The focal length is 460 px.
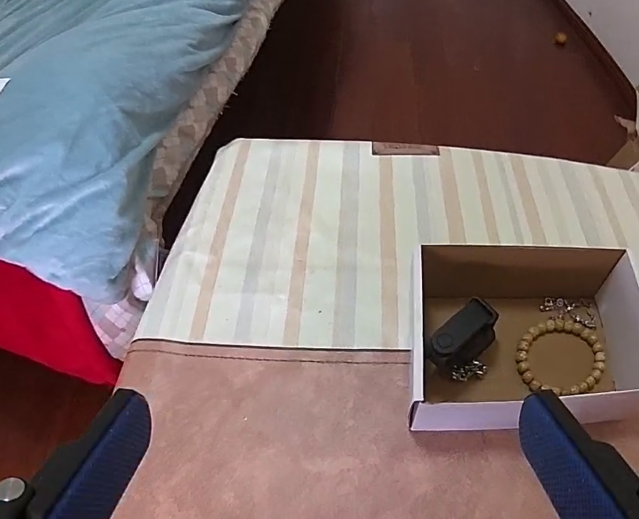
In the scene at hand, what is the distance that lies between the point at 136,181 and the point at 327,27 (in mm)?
1475

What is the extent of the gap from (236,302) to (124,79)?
0.890 feet

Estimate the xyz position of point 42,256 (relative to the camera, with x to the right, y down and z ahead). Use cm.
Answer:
(-27.1, -0.3, 38.9)

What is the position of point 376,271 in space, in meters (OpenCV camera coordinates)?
(0.051, 0.011, 0.405)

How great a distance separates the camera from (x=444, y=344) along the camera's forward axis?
0.944ft

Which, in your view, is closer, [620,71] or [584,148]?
[584,148]

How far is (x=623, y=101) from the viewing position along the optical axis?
4.108 ft

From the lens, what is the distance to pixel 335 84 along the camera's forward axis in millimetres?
1377

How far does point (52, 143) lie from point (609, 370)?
0.540 metres

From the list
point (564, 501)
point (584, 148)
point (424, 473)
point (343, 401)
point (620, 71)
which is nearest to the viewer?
point (564, 501)

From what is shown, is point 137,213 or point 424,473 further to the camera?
point 137,213

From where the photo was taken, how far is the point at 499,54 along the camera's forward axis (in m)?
1.451

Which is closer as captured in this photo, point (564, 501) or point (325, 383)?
point (564, 501)

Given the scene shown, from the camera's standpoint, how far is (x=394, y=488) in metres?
0.293

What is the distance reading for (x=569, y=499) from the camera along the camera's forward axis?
77 mm

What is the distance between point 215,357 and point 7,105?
34.1 centimetres

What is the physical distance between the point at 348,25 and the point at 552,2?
1044mm

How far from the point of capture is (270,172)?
49.5 cm

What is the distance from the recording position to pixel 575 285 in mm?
348

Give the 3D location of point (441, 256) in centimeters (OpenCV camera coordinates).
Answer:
(9.1, -0.3, 33.4)

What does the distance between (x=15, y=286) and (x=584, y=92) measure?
163.0 cm

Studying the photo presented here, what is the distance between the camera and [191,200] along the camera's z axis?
0.722 metres

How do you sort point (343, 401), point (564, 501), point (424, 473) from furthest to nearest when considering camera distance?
point (343, 401)
point (424, 473)
point (564, 501)
